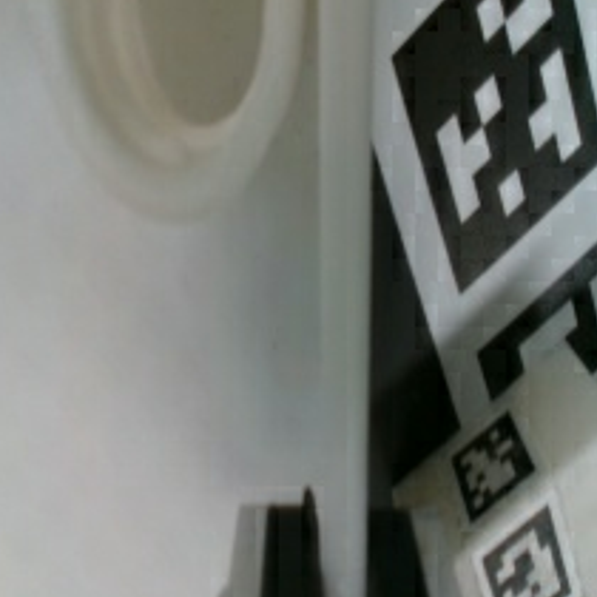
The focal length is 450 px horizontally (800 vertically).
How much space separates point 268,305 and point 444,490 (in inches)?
2.91

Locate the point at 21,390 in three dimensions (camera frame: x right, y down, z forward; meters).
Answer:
(-0.068, 0.013, 0.112)

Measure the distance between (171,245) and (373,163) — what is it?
64 millimetres

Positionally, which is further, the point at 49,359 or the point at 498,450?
the point at 498,450

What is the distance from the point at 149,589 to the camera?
122 mm

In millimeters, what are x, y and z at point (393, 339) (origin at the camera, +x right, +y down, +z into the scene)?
(31, 8, 147)

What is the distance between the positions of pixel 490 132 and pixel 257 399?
3.26 inches

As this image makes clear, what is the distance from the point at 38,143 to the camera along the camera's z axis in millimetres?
100

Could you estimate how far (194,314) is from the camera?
107 millimetres

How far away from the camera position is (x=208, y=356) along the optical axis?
109mm

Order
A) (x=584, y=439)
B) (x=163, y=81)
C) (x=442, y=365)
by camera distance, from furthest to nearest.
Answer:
(x=442, y=365) > (x=584, y=439) > (x=163, y=81)

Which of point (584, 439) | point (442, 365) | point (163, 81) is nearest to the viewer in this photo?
point (163, 81)

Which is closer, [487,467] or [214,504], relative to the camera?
[214,504]

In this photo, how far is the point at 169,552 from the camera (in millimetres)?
120

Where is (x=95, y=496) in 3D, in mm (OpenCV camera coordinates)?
(-52, 29, 117)

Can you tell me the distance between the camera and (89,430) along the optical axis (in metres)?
0.11

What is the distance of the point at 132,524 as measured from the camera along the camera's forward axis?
0.389ft

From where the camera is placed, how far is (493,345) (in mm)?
147

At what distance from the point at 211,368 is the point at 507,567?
0.294 ft

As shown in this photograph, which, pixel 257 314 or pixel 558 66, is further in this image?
pixel 558 66

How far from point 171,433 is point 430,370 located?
0.276ft

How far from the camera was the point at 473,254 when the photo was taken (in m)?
0.14

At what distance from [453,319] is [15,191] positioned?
0.12 metres
